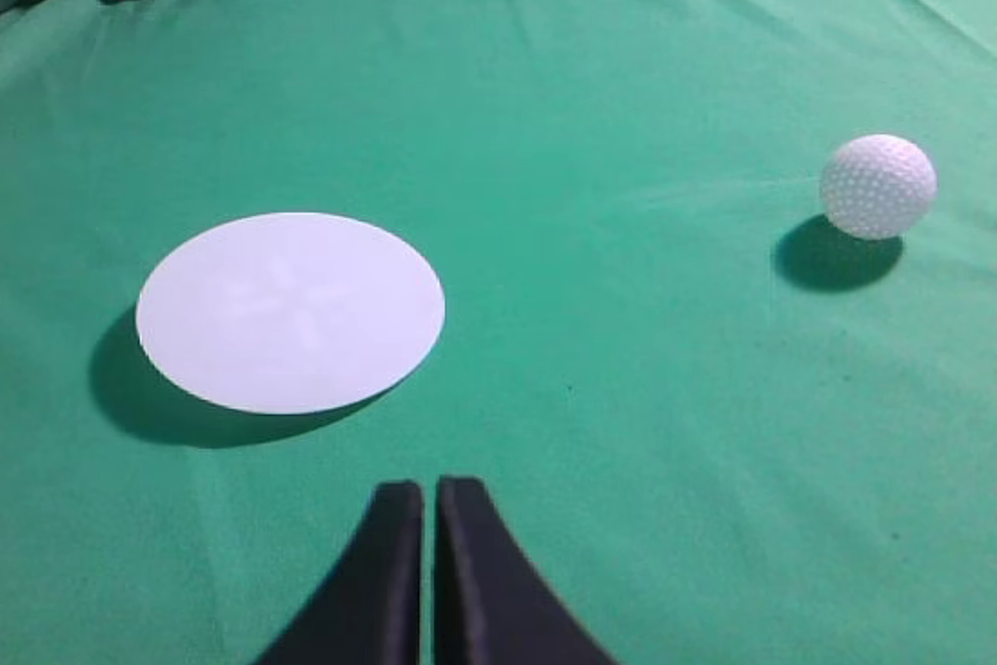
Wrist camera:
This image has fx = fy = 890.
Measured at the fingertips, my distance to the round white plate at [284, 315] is 23.4 cm.
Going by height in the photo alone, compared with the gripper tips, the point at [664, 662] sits lower.
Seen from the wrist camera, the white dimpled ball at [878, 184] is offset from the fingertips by 16.5 cm right.
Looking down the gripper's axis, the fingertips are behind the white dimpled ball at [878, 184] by 22.4 cm.
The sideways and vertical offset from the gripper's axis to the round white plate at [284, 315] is 5.5 cm left and 5.2 cm down.
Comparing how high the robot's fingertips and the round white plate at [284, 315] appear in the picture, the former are lower.
